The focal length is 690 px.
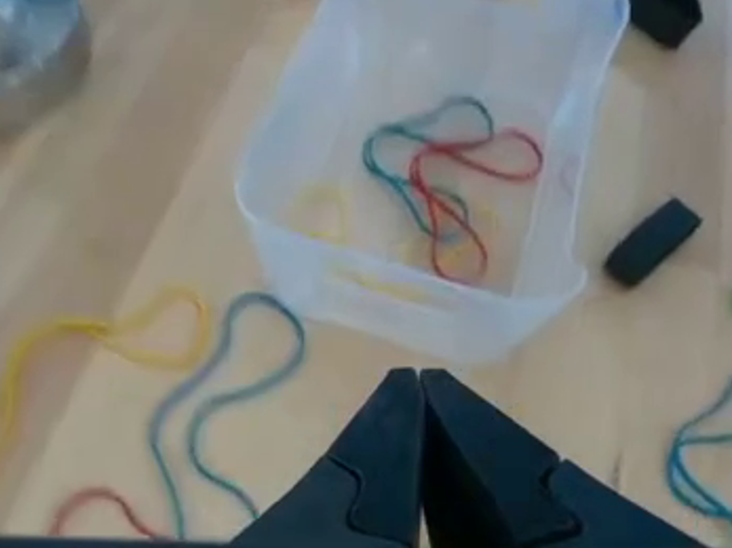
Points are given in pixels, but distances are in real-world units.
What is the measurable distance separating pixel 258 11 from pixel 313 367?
0.24 metres

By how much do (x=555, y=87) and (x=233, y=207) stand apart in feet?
0.68

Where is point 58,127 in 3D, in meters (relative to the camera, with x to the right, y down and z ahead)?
(-0.170, -0.081, 0.368)

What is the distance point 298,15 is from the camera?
16.79 inches

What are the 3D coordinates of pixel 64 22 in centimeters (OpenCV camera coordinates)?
(-16.5, -13.7, 36.4)

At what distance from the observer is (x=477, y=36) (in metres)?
0.41

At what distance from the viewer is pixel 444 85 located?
1.329 ft

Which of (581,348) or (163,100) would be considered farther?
(163,100)

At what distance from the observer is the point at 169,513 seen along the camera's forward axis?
27.6 cm

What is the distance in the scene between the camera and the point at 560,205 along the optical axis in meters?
0.37

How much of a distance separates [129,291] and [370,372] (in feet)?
0.40

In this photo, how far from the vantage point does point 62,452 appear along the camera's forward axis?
0.28m

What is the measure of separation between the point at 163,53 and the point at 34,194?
118mm

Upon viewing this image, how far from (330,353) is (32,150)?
0.20 m

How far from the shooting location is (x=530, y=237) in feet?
1.17

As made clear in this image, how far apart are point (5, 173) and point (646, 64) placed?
1.246ft

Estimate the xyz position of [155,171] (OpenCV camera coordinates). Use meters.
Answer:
(-0.113, -0.054, 0.359)

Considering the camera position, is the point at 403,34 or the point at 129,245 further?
the point at 403,34

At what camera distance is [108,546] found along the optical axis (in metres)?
0.04

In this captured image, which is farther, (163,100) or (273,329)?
(163,100)

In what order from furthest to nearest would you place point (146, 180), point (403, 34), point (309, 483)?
1. point (403, 34)
2. point (146, 180)
3. point (309, 483)

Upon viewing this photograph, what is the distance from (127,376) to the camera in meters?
0.30

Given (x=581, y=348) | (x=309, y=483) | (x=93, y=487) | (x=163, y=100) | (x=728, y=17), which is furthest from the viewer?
(x=728, y=17)
